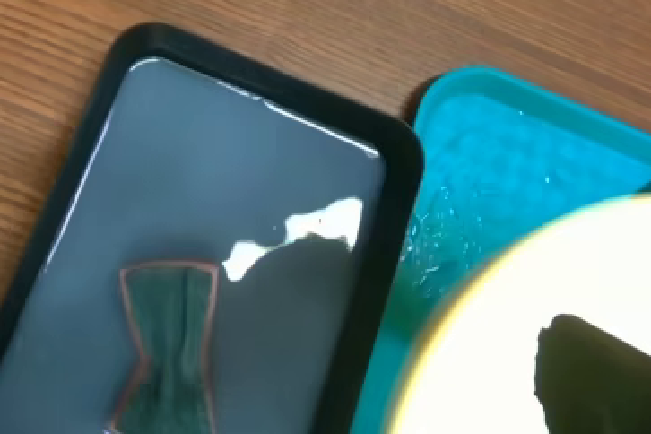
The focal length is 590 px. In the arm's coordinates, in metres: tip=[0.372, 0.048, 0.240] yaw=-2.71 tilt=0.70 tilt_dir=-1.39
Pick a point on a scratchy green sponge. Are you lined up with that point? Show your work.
Scratchy green sponge: pixel (165, 413)
Spot straight below the gripper: (166, 287)
Offset right in the image ≈ 0.003 m
Offset up in the image ≈ -0.066 m
Image right, in the arm's axes = (cos(yaw), sin(yaw)) = (cos(-2.71), sin(-2.71)) = (-0.908, -0.418)
Image up, in the arm's axes = (-sin(yaw), cos(yaw)) = (0.418, -0.908)
Move = offset right * image right + offset up * image up = 0.003 * (-0.908, -0.418) + (-0.066) * (0.418, -0.908) = (-0.030, 0.059) m
New position = tip + move = (0.372, 0.048) + (-0.030, 0.059) = (0.342, 0.107) m
Distance to move = sqrt((-0.030)^2 + 0.059^2) = 0.066 m
Lined up (within 0.02 m)? 0.066 >= 0.02, so no
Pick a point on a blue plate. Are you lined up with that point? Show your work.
Blue plate: pixel (531, 156)
Spot straight below the gripper: (166, 287)
Offset right in the image ≈ 0.239 m
Offset up in the image ≈ 0.085 m
Image right, in the arm's axes = (cos(yaw), sin(yaw)) = (cos(-2.71), sin(-2.71)) = (-0.908, -0.418)
Image up, in the arm's axes = (-sin(yaw), cos(yaw)) = (0.418, -0.908)
Move = offset right * image right + offset up * image up = 0.239 * (-0.908, -0.418) + 0.085 * (0.418, -0.908) = (-0.181, -0.177) m
New position = tip + move = (0.372, 0.048) + (-0.181, -0.177) = (0.191, -0.129) m
Distance to move = sqrt((-0.181)^2 + (-0.177)^2) = 0.253 m
Lined up (within 0.02 m)? 0.253 >= 0.02, so no
